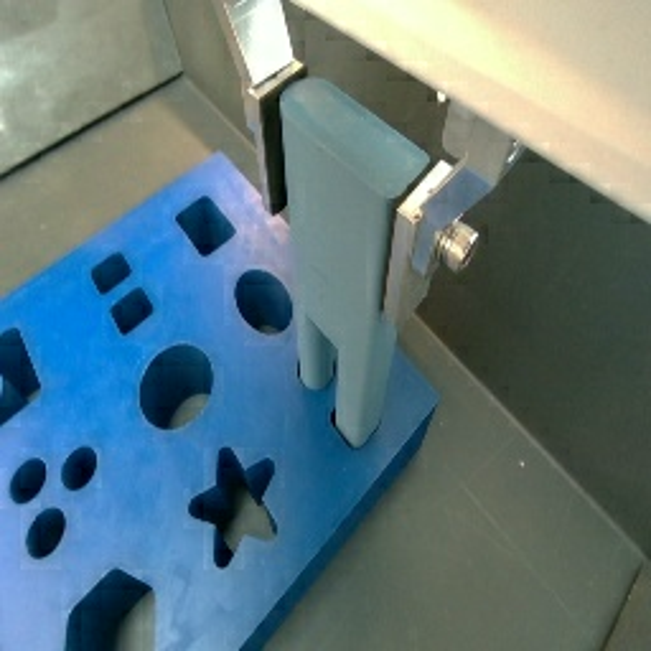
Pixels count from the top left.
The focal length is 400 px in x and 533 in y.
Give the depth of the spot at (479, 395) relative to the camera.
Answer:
The spot at (479, 395) lies at roughly 28.6 cm from the camera.
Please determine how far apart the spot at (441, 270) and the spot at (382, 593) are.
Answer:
The Euclidean distance from the spot at (441, 270) to the spot at (382, 593) measures 16.6 cm.
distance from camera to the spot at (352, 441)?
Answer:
The estimated depth of the spot at (352, 441) from the camera is 21.1 cm.
